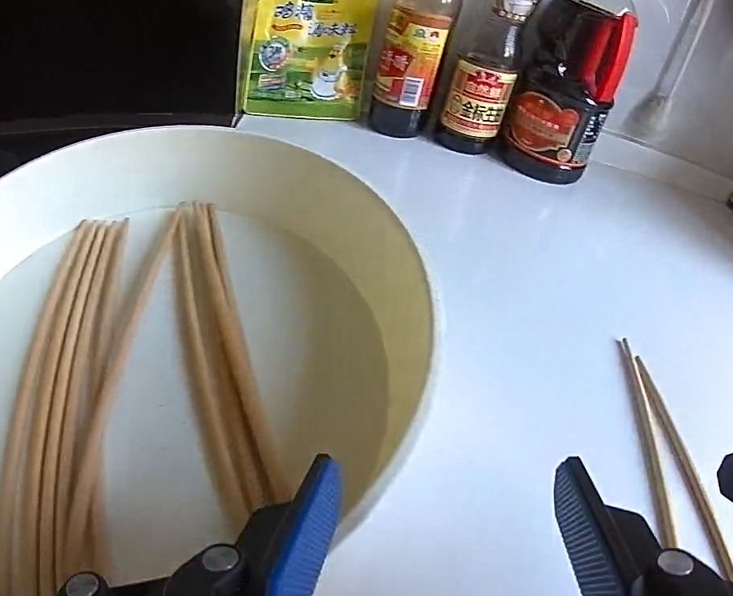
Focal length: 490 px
the spot at (x=653, y=106) camera depth ... 19.4 inches.
the spot at (x=296, y=12) camera depth ... 17.4 inches.
the spot at (x=719, y=77) camera depth ... 17.8 inches.
the spot at (x=369, y=212) camera depth ... 10.1 inches.
the spot at (x=555, y=169) camera depth ... 18.2 inches.
the spot at (x=189, y=91) camera depth ... 17.6 inches.
